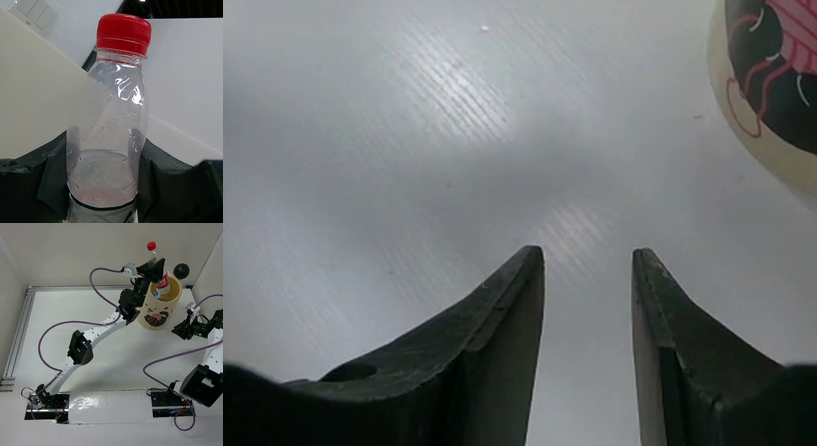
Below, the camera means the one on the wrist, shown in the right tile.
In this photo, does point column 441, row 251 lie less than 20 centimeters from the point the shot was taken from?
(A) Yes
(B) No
(B)
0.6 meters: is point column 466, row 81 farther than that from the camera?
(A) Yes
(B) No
(B)
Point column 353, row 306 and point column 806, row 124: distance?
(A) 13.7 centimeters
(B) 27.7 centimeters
(B)
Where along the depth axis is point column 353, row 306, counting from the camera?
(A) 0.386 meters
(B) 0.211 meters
(A)
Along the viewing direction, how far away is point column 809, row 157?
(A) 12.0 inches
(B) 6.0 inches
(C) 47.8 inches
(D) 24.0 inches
(A)
